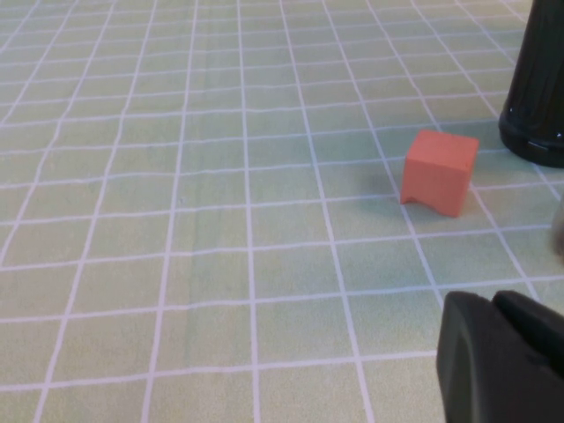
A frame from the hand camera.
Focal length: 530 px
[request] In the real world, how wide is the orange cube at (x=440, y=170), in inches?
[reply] Around 1.5 inches
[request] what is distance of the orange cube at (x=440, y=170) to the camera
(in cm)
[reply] Around 30.4 centimeters
